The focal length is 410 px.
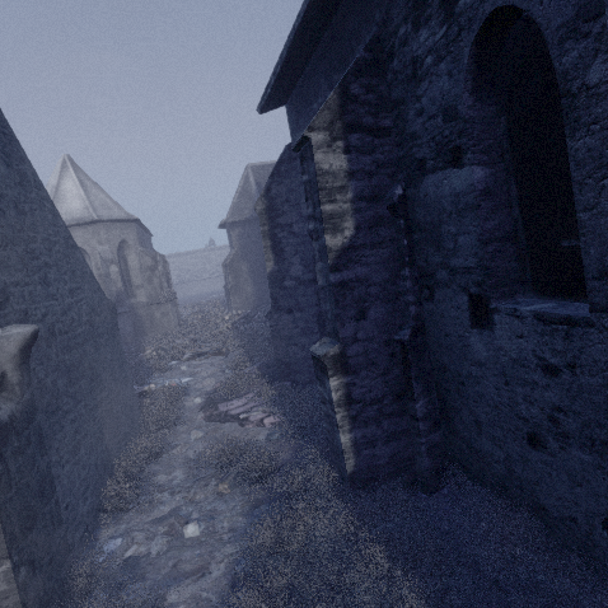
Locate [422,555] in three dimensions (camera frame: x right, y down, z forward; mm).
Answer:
(1204, 2525, 4208)

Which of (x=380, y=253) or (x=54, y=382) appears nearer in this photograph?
(x=380, y=253)

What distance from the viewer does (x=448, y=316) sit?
5.06 meters

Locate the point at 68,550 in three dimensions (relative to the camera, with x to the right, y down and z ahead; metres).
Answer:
(-2.77, 2.88, 4.92)

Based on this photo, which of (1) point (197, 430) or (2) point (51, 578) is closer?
(2) point (51, 578)

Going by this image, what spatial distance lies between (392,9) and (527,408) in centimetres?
484

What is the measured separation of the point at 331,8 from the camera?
6035mm

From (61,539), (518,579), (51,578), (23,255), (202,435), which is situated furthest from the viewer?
(202,435)

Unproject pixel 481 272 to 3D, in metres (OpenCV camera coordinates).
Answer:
(1.89, -0.34, 4.31)

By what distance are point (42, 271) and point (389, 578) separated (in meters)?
6.10

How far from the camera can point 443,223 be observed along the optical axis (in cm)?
476

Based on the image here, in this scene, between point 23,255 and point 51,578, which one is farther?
point 23,255

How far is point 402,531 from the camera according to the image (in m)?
4.55

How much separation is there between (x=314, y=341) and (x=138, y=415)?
457cm

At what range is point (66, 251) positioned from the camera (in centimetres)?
732

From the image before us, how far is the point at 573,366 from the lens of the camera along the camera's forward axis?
3474 mm

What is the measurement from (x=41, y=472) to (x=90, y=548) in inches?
79.2

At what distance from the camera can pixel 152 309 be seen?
84.0 ft

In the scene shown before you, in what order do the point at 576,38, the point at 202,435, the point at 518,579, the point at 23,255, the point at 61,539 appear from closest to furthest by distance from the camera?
the point at 576,38, the point at 518,579, the point at 61,539, the point at 23,255, the point at 202,435

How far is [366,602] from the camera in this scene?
3825 mm

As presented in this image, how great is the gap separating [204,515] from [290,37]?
7635 mm

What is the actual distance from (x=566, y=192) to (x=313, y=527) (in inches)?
176

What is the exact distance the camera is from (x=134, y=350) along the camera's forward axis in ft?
67.5
